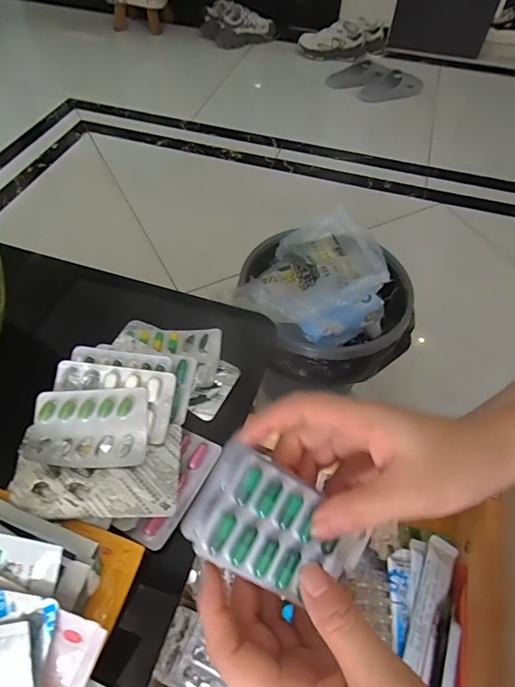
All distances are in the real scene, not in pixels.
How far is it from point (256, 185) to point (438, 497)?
47.04 inches

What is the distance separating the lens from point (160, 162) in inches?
50.67

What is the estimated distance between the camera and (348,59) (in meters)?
1.551

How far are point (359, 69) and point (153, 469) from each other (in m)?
1.670

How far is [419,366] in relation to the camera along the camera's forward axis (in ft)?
3.387

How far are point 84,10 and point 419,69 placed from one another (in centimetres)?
143.1

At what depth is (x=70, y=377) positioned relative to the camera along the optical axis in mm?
322

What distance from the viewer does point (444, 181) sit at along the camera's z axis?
47.47 inches

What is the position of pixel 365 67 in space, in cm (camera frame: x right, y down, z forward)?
(38.3, -98.4, 152.7)

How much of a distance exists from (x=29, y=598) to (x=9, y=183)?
120.9 centimetres

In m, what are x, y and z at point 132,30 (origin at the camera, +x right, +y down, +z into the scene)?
(-0.482, -1.209, 1.658)

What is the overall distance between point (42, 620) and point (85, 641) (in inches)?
0.97

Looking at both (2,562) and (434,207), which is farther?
(434,207)

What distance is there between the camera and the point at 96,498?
0.922 ft

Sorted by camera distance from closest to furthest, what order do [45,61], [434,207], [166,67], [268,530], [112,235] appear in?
1. [268,530]
2. [112,235]
3. [434,207]
4. [166,67]
5. [45,61]

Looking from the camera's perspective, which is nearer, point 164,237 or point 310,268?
point 310,268

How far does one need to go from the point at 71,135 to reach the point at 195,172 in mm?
391

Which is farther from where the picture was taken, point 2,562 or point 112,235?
point 112,235

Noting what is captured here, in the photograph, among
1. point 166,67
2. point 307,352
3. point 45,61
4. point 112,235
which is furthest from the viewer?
point 45,61

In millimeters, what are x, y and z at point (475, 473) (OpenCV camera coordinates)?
(112, 67, 221)

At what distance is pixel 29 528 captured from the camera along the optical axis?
0.873ft

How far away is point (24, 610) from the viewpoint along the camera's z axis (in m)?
0.220

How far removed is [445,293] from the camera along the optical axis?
107.9cm
